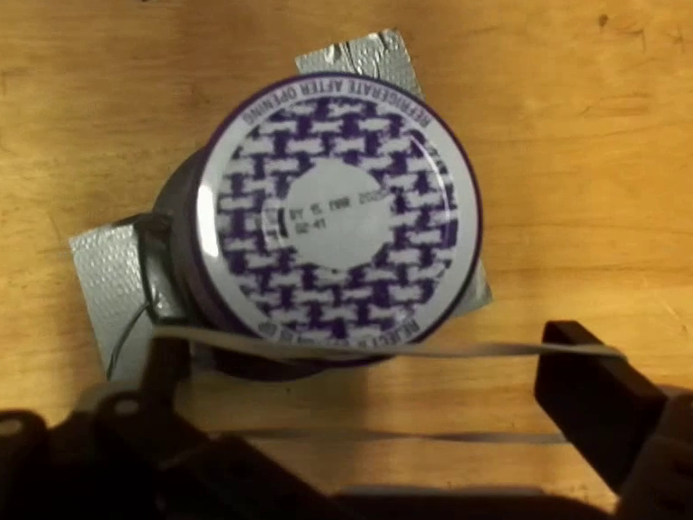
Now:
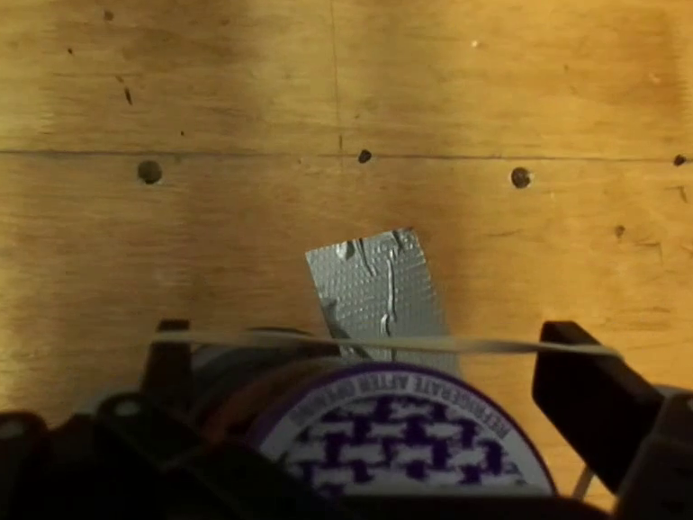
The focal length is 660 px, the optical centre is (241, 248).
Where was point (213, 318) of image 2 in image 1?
[212, 123]
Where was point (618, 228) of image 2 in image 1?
[602, 18]
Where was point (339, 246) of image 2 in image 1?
[327, 50]
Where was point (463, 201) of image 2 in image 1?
[447, 0]
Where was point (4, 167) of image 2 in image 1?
out of view
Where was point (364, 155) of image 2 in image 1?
out of view
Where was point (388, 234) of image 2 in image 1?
[373, 36]
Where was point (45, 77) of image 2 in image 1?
out of view
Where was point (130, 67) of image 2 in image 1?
out of view
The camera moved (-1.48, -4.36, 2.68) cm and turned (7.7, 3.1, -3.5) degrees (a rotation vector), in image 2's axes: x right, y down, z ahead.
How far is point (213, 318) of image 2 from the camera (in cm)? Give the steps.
Match in image 1: (212, 123)
Lens distortion: small
Corrected for the turn = (212, 123) rotated by (-7.7, -3.1, 3.5) degrees = (182, 210)
Parallax in y = 210 - 318 = -108 px
Pixels from centre = 210 - 248 = -38 px
Depth = (focal length × move down - pixels from centre × move ahead) / parallax = (660 × (-4.36) - (-38) × 2.68) / (-108) = (-2877.6 - (-101.84)) / (-108) = -2775.76 / (-108) = 25.7 cm
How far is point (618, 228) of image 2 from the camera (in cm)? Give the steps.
Match in image 1: (602, 18)
Lens distortion: small
Corrected for the turn = (602, 18) rotated by (-7.7, -3.1, 3.5) degrees = (556, 138)
Parallax in y = 138 - 228 = -90 px
Pixels from centre = 138 - 248 = -110 px
Depth = (focal length × move down - pixels from centre × move ahead) / parallax = (660 × (-4.36) - (-110) × 2.68) / (-90) = (-2877.6 - (-294.8)) / (-90) = -2582.8 / (-90) = 28.7 cm
